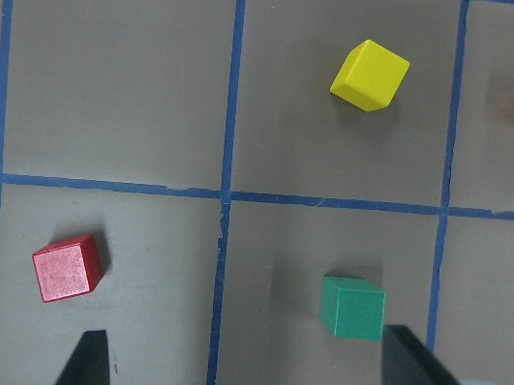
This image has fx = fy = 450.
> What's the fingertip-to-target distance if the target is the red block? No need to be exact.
31 centimetres.
